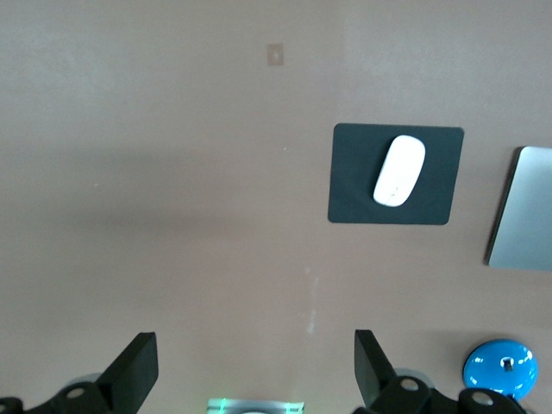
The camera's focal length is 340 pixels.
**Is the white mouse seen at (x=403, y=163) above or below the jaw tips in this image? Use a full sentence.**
In the image, the white mouse seen at (x=403, y=163) is above the jaw tips.

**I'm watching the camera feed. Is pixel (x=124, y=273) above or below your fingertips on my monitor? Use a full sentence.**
Pixel (x=124, y=273) appears above the fingertips in the picture.

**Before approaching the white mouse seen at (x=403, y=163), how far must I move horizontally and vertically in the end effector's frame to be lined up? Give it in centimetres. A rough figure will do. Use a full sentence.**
In the gripper frame, pointing the fingers straight at the white mouse seen at (x=403, y=163) calls for a shift of 20 centimetres to the right and 10 centimetres up.

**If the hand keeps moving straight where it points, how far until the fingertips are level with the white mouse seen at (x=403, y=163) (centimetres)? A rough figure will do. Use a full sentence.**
The gripper's remaining advance to be level with the white mouse seen at (x=403, y=163) is 36 centimetres.

